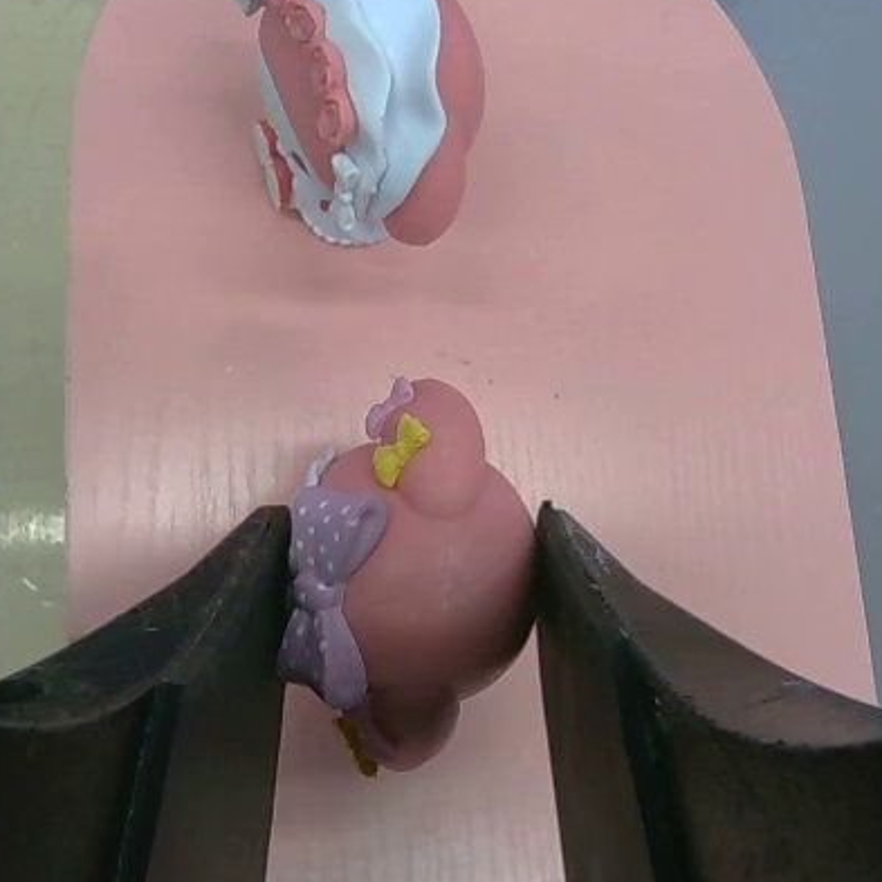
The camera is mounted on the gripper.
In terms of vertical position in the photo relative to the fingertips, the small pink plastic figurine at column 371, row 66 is further up.
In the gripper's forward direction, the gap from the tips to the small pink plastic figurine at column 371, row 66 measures 4 cm.
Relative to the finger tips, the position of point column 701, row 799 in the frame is lower.
